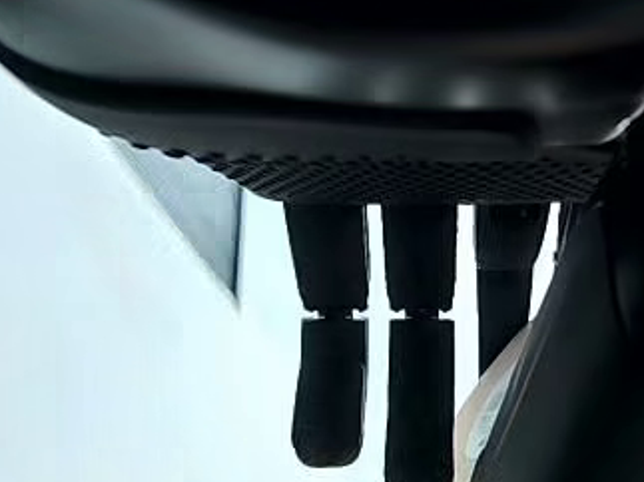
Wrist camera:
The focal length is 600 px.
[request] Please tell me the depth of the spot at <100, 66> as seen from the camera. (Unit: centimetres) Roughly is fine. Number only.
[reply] 6
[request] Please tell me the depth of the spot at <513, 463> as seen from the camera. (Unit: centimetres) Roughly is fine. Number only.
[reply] 7
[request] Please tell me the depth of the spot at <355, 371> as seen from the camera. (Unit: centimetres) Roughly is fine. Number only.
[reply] 15
